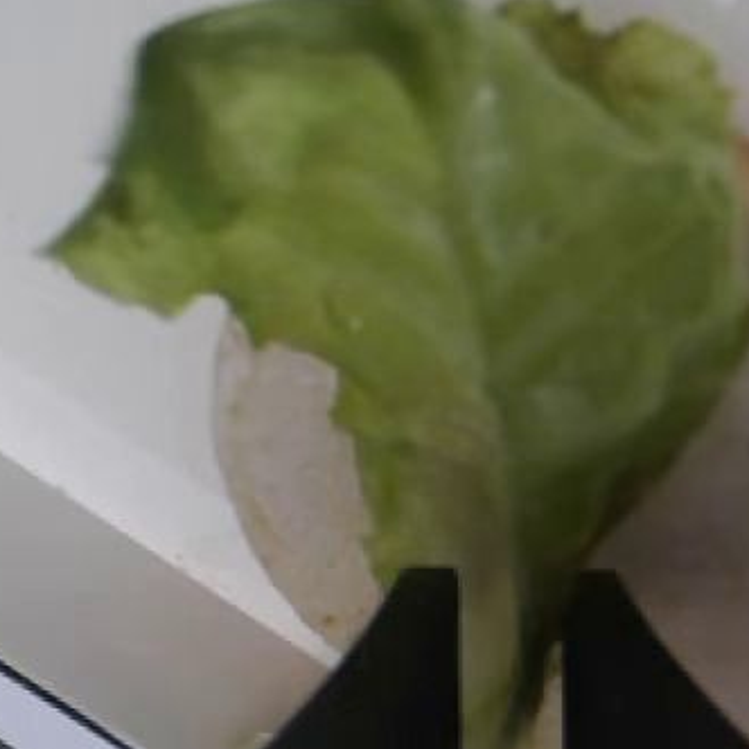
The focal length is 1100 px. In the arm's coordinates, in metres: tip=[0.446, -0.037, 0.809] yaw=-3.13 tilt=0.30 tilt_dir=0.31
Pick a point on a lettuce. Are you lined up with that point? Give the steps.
Lettuce: pixel (560, 307)
Going straight down, the gripper lands at: (581, 492)
Offset right in the image ≈ 0.002 m
Offset up in the image ≈ 0.039 m
Image right, in the arm's axes = (cos(yaw), sin(yaw)) = (cos(-3.13), sin(-3.13)) = (-1.000, -0.012)
Image up, in the arm's axes = (-sin(yaw), cos(yaw)) = (0.012, -1.000)
Move = offset right × image right + offset up × image up = 0.002 × (-1.000, -0.012) + 0.039 × (0.012, -1.000) = (-0.002, -0.039) m
Target = tip + move = (0.446, -0.037) + (-0.002, -0.039) = (0.444, -0.076) m
Length of the move = √((-0.002)² + (-0.039)²) = 0.039 m
Lined up (within 0.02 m)? 0.039 ≥ 0.02, so no
